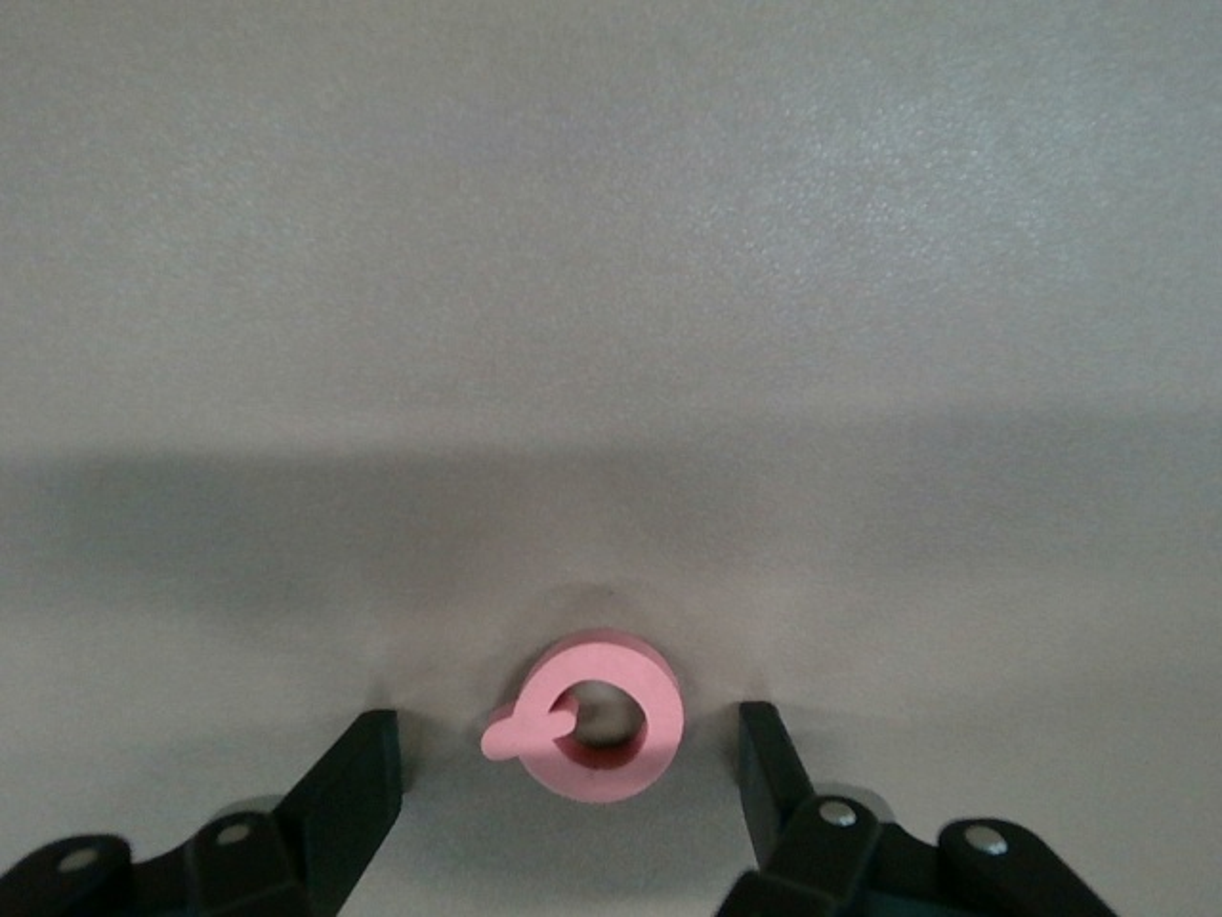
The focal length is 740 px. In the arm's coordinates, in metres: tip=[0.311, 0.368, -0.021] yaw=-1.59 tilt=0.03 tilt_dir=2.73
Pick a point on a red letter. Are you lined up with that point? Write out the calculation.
Red letter: pixel (596, 723)
Going straight down, the gripper lands at: (566, 730)
Offset right in the image ≈ 0.007 m
Offset up in the image ≈ 0.009 m
Image right, in the arm's axes = (cos(yaw), sin(yaw)) = (cos(-1.59), sin(-1.59)) = (-0.019, -1.000)
Image up, in the arm's axes = (-sin(yaw), cos(yaw)) = (1.000, -0.019)
Move = offset right * image right + offset up * image up = 0.007 * (-0.019, -1.000) + 0.009 * (1.000, -0.019) = (0.009, -0.007) m
New position = tip + move = (0.311, 0.368) + (0.009, -0.007) = (0.320, 0.361) m
Distance to move = sqrt(0.009^2 + (-0.007)^2) = 0.011 m
Lined up (within 0.02 m)? 0.011 < 0.02, so yes
